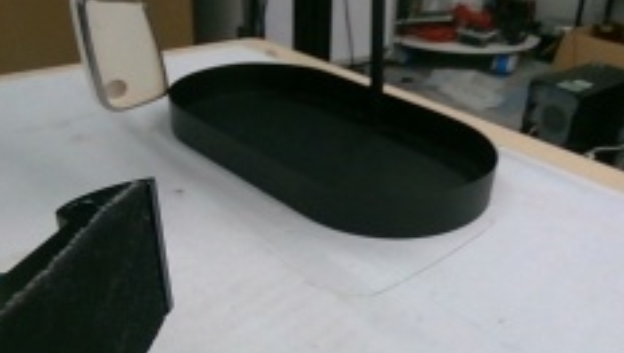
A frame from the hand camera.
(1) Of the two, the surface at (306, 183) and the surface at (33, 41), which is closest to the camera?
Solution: The closer one is the surface at (306, 183).
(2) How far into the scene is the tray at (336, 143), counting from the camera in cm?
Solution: Maybe 47.6 cm.
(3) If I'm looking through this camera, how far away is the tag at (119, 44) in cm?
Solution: The tag at (119, 44) sits about 31.7 cm away.
